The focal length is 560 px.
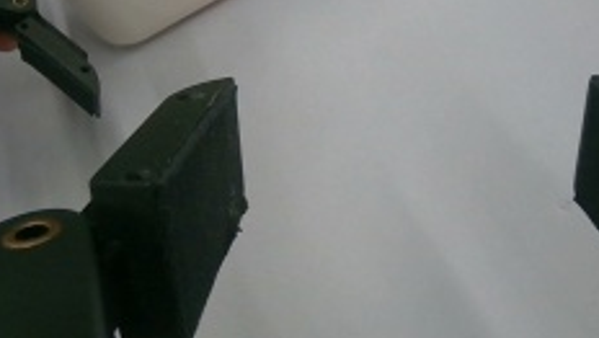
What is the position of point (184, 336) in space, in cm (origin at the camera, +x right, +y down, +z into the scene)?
(-1.6, 2.4, 8.5)

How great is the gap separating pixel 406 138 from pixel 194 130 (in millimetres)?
146

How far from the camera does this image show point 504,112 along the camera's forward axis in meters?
0.21

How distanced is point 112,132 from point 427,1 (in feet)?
0.53

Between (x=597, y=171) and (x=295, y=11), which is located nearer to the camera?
(x=597, y=171)

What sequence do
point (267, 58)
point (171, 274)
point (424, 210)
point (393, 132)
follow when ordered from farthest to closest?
point (267, 58) → point (393, 132) → point (424, 210) → point (171, 274)

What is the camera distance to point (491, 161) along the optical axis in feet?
0.67

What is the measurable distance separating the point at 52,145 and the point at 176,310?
0.751 ft

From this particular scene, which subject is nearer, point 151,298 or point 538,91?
point 151,298

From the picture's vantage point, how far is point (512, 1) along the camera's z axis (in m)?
0.24

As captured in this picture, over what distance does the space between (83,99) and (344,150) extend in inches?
4.12

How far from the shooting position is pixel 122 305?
3.28 inches

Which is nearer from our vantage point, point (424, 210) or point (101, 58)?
point (424, 210)

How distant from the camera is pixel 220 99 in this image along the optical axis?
0.10 meters

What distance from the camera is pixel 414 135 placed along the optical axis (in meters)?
0.22

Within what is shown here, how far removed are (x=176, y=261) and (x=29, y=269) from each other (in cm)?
1.8

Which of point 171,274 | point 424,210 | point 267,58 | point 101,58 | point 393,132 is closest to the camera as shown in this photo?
point 171,274

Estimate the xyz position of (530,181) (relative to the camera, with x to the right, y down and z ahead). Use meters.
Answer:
(0.084, 0.005, 0.196)

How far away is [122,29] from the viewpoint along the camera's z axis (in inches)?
11.27

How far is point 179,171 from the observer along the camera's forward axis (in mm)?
81

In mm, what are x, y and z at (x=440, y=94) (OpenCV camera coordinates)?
(59, -31, 229)

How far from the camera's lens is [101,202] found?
0.08 metres

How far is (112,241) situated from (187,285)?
0.01 metres
